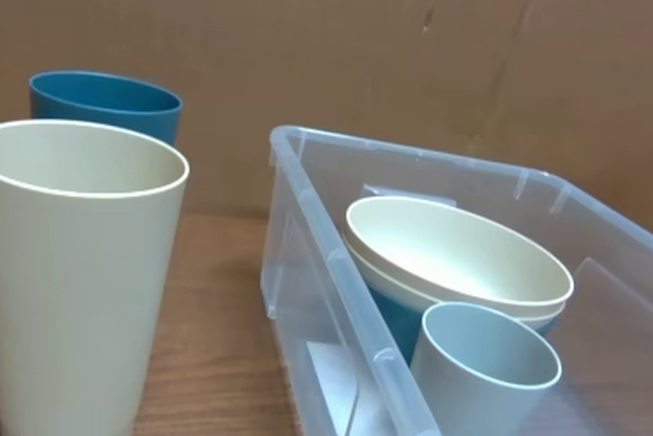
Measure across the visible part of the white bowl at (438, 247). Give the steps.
Actual size ≈ 16.2 cm
Edges: (347, 220), (569, 294)
Size in the image = √((569 - 347)² + (294 - 220)²) = 234 px
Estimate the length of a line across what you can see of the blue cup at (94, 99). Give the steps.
Actual size ≈ 8.7 cm
Edges: (32, 88), (179, 116)
Size in the image = √((179 - 32)² + (116 - 88)²) = 150 px
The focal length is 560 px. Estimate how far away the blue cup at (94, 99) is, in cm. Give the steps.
Depth = focal length × actual size / size in the image = 560 × 8.7 / 150 = 32.5 cm
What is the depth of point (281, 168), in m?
0.389
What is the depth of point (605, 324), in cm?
42.3
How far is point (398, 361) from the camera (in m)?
0.200
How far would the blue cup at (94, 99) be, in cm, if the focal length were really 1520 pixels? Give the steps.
Depth = focal length × actual size / size in the image = 1520 × 8.7 / 150 = 88.2 cm
